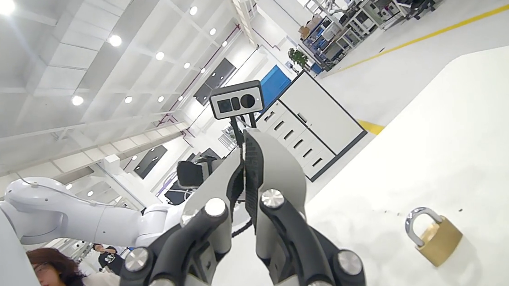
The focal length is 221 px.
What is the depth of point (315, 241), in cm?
7.3
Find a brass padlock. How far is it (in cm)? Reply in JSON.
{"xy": [436, 234], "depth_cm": 21.5}
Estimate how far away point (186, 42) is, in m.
5.287
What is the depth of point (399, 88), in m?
2.329
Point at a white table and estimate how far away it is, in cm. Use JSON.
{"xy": [442, 123], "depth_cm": 35.6}
